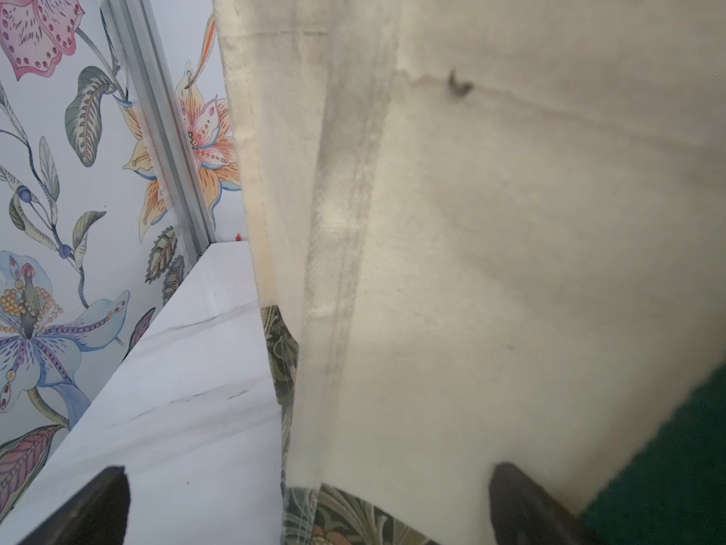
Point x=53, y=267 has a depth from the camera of 11.7 in.
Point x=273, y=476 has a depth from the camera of 8.5 in.
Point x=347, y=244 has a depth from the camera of 3.6 in.
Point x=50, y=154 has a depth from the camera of 11.7 in.
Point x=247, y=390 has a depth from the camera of 10.8 in.
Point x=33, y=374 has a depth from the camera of 10.7 in.
